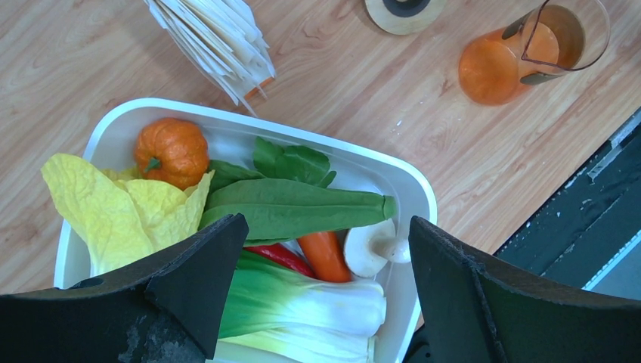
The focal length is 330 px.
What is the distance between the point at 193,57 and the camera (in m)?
0.29

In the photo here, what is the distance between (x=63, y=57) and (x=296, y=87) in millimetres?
273

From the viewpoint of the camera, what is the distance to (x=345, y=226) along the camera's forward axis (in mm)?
326

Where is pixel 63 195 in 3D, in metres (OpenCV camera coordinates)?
(-0.228, 0.009, 0.280)

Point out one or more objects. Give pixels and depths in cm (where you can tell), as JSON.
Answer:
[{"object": "orange-tinted glass vessel", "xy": [528, 53]}, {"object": "vegetable tray", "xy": [328, 227], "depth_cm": 32.5}]

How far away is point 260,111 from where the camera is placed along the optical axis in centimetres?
39.7

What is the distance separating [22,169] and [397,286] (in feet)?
1.51

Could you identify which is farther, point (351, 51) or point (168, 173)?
point (351, 51)

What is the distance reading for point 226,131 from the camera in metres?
0.37

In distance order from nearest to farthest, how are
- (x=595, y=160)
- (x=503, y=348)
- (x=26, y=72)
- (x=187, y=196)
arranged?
(x=503, y=348), (x=187, y=196), (x=26, y=72), (x=595, y=160)

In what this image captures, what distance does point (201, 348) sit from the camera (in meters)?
0.10

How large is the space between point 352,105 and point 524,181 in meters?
0.25

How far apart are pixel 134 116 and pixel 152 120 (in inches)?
0.72

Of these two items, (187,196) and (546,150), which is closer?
(187,196)

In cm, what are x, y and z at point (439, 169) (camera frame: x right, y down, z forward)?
(14.5, -2.0, 41.8)

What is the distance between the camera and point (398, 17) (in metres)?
0.40

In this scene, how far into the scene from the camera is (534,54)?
30.4 centimetres

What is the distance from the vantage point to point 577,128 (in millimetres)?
429
